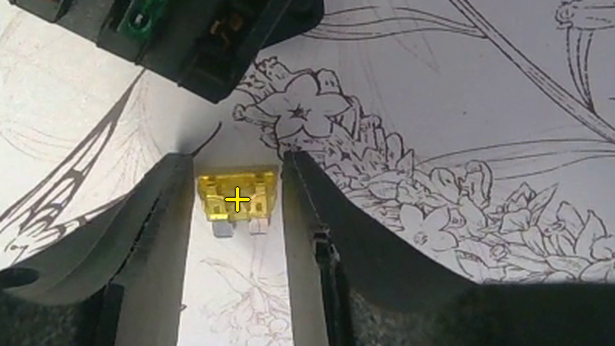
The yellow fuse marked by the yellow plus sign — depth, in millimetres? Approximately 152 mm.
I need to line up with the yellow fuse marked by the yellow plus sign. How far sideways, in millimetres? Right 4 mm.
